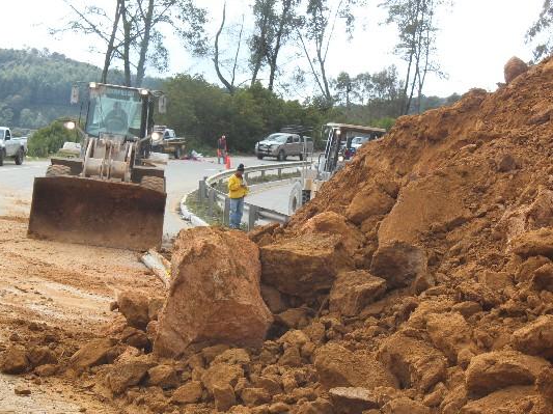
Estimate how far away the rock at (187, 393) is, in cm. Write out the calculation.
Opposite edges: (172, 393), (203, 393)
Real size ≈ 23.7 cm
Apparent size = 203 - 172 = 31 px
Focal length ≈ 940 px
Distance from the camera = focal length × real size / apparent size = 940 × 23.7 / 31 = 718.6 cm
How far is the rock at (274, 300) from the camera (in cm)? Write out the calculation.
Opposite edges: (262, 283), (279, 312)
Real size ≈ 30.3 cm
Apparent size = √((279 - 262)² + (312 - 283)²) = 34 px
Distance from the camera = focal length × real size / apparent size = 940 × 30.3 / 34 = 837.7 cm
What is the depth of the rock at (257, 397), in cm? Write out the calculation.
Opposite edges: (241, 396), (271, 396)
Real size ≈ 22.1 cm
Apparent size = 271 - 241 = 30 px
Distance from the camera = focal length × real size / apparent size = 940 × 22.1 / 30 = 692.5 cm
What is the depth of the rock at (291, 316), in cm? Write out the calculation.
Opposite edges: (274, 319), (308, 317)
Real size ≈ 29.3 cm
Apparent size = √((308 - 274)² + (319 - 317)²) = 34 px
Distance from the camera = focal length × real size / apparent size = 940 × 29.3 / 34 = 810.1 cm
